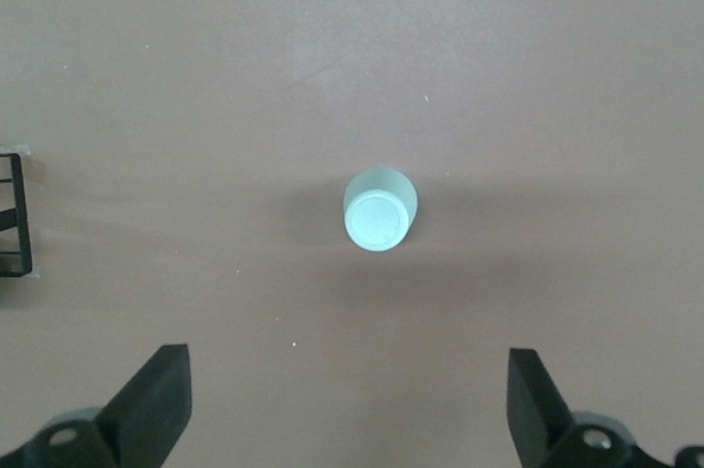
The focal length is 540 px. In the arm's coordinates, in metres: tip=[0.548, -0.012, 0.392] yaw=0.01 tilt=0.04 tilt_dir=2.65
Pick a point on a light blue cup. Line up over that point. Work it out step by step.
Light blue cup: pixel (379, 197)
Spot straight below the gripper: (386, 199)
Gap right in the picture ≈ -0.006 m
Gap up in the picture ≈ 0.002 m
Picture right, in the arm's axes = (cos(yaw), sin(yaw)) = (cos(0.01), sin(0.01)) = (1.000, 0.010)
Picture up, in the arm's axes = (-sin(yaw), cos(yaw)) = (-0.010, 1.000)
Move = gap right × picture right + gap up × picture up = -0.006 × (1.000, 0.010) + 0.002 × (-0.010, 1.000) = (-0.006, 0.002) m
Target = tip + move = (0.548, -0.012) + (-0.006, 0.002) = (0.542, -0.010) m
Distance to move = √((-0.006)² + 0.002²) = 0.006 m
Lined up before moving (within 0.02 m)? 0.006 < 0.02, so yes
